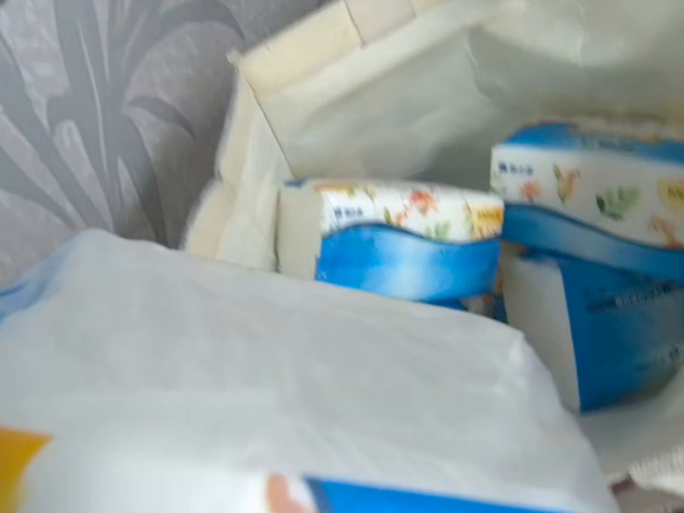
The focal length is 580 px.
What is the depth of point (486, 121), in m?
0.463
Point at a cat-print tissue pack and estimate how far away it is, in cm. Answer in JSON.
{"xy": [616, 193], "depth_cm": 35.5}
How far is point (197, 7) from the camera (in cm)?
57.0
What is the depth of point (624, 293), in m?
0.366
